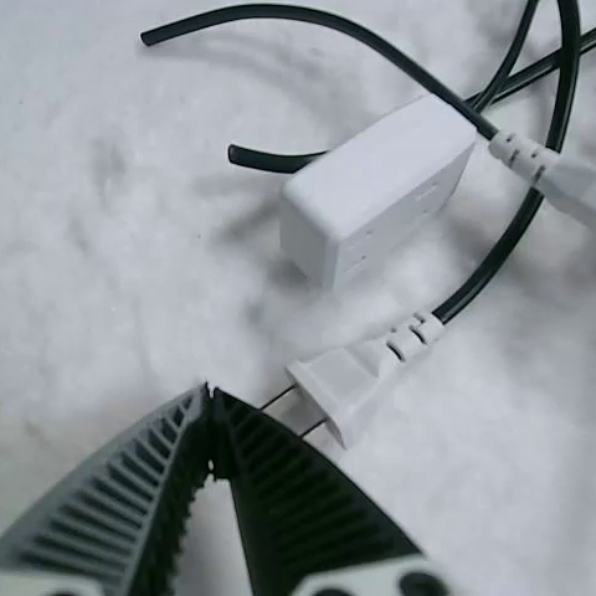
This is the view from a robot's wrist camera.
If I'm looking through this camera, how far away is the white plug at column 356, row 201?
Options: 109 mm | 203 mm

109 mm

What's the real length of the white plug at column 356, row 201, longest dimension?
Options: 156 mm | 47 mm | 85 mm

47 mm

